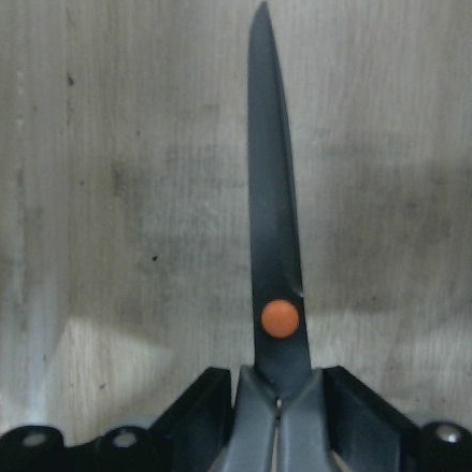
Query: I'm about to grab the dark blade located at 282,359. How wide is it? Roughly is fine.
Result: about 1 centimetre
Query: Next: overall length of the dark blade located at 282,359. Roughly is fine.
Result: about 10 centimetres
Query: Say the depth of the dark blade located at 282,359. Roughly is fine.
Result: about 13 centimetres
